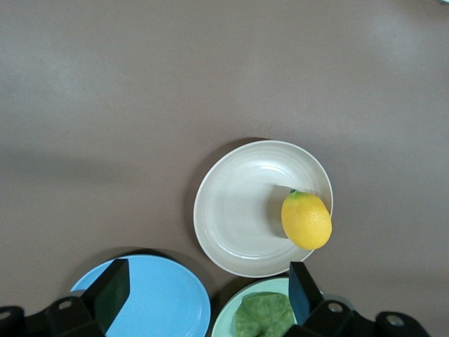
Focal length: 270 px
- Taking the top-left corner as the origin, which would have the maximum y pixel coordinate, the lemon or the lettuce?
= the lettuce
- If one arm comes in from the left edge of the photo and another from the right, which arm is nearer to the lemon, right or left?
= right
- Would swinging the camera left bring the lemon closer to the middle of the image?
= no
